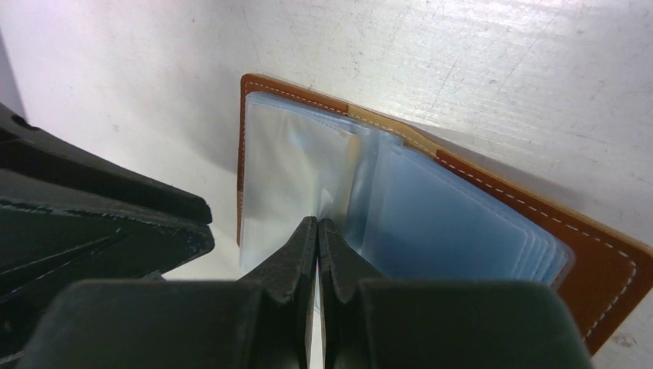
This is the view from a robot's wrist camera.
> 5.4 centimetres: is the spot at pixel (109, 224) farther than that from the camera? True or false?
true
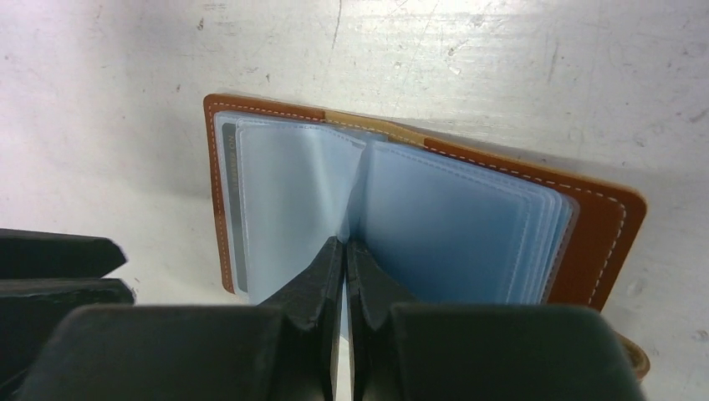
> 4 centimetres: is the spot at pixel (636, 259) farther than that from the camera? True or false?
true
